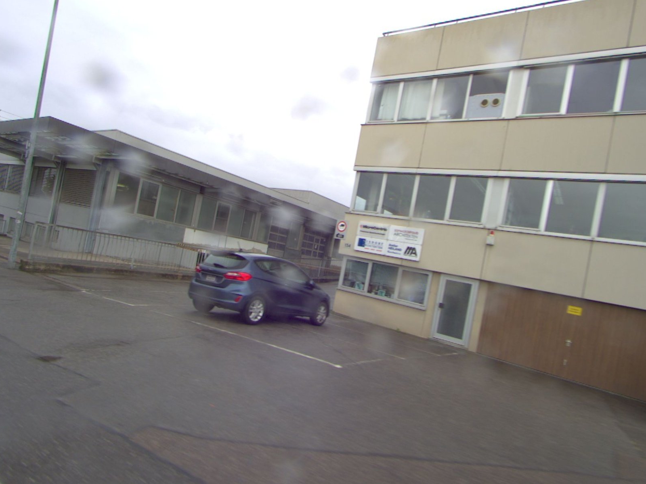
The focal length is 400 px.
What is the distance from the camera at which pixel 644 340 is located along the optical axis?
32.9ft

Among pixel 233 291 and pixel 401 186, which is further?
pixel 401 186

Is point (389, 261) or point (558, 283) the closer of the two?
point (558, 283)

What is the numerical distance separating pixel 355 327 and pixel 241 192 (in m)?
13.3

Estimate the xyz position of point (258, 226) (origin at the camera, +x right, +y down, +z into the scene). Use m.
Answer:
(-4.70, -1.05, 28.58)

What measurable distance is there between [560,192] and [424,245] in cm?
532

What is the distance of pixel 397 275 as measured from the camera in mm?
13893

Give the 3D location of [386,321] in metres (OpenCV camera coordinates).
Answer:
(2.18, 2.63, 13.71)

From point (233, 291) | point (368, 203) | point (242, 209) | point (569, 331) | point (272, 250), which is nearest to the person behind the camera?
point (233, 291)

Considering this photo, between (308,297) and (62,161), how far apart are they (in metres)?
19.7

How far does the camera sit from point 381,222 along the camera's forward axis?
46.5ft

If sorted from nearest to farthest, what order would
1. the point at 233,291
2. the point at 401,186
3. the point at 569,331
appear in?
the point at 233,291 < the point at 569,331 < the point at 401,186

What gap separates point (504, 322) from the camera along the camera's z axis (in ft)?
38.6

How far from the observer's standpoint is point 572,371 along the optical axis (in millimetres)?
10714

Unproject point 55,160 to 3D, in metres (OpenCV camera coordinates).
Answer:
(-14.83, -4.36, 21.65)

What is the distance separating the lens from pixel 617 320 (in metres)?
10.4

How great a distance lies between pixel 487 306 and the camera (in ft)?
39.5

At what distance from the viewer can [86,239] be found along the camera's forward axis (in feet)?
62.7

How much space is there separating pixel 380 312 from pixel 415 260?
213 cm

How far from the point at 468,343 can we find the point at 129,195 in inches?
689

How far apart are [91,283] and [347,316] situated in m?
8.26

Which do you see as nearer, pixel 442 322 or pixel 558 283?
pixel 558 283

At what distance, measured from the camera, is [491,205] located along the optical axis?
1233 centimetres
